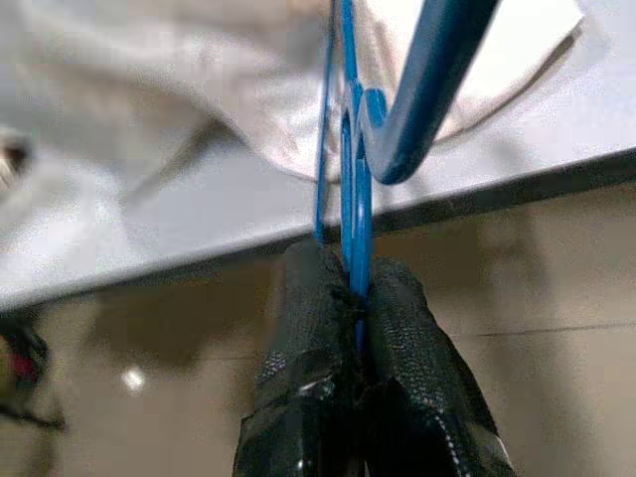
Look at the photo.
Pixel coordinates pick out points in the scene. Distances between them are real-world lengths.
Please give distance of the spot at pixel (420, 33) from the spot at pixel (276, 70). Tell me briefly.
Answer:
Straight line: 18.1 centimetres.
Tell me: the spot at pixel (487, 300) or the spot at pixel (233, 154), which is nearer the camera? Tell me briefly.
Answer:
Looks like the spot at pixel (233, 154).
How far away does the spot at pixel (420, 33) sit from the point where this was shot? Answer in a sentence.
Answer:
The camera is 4.8 centimetres from the spot at pixel (420, 33).
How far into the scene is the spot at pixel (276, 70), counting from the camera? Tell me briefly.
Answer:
Estimated at 21.3 centimetres.
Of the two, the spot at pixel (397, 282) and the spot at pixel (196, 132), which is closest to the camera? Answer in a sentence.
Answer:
The spot at pixel (397, 282) is closest.
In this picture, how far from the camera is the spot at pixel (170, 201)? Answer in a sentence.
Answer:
The camera is 24.6 centimetres from the spot at pixel (170, 201).
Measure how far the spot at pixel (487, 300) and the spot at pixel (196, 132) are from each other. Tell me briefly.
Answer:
Around 76.7 centimetres.
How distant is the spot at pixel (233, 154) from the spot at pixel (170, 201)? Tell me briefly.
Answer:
roughly 5.1 centimetres
